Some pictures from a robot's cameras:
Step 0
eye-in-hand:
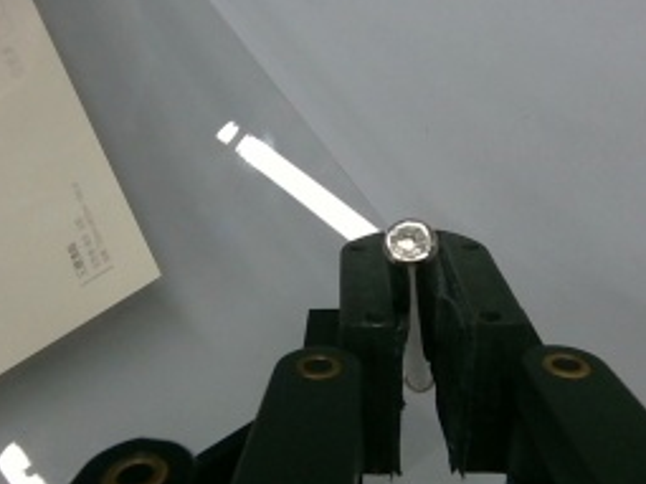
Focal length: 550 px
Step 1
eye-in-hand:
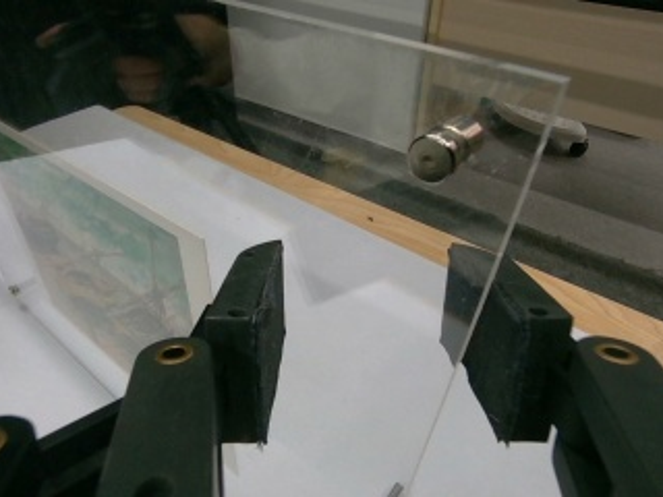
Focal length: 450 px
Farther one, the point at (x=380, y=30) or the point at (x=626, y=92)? point at (x=380, y=30)
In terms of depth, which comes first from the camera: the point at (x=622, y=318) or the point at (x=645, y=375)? point at (x=645, y=375)
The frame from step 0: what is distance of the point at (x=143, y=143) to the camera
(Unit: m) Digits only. 0.194
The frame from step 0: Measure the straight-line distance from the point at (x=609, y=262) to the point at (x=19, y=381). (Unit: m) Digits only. 0.169
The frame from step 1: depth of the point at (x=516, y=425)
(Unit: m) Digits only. 0.077
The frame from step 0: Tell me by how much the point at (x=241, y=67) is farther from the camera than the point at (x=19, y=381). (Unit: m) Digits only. 0.049
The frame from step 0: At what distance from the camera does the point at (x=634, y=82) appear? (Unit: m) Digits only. 0.181
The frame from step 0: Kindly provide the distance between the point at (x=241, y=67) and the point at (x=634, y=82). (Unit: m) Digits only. 0.139
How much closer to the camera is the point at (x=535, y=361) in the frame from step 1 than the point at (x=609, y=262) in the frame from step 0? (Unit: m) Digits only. 0.078
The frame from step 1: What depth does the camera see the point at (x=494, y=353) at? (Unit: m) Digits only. 0.082
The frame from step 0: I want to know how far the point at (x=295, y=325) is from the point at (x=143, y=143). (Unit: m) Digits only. 0.088
